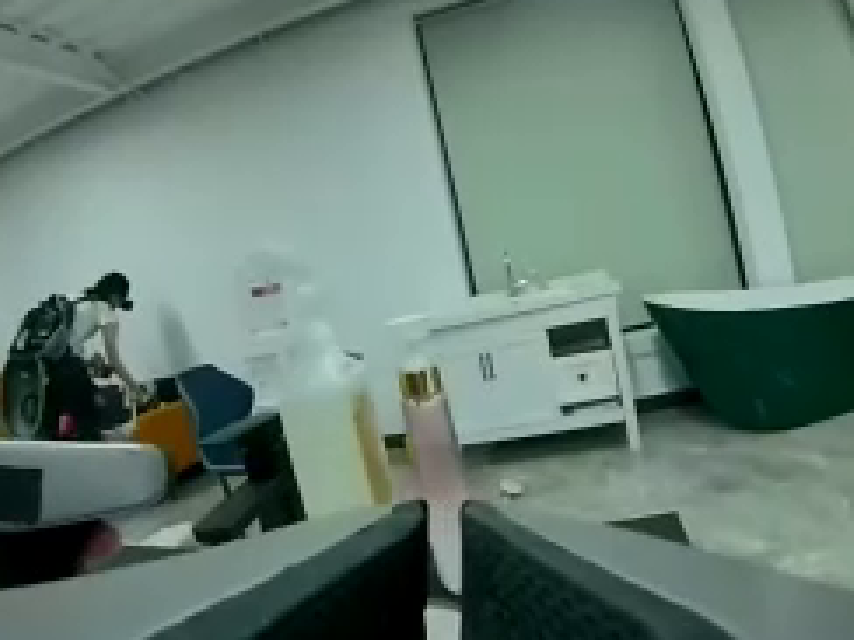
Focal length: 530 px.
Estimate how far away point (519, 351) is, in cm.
239.7
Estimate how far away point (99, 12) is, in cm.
261.7
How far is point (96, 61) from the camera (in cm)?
307.2
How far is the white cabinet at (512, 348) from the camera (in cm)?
253.6
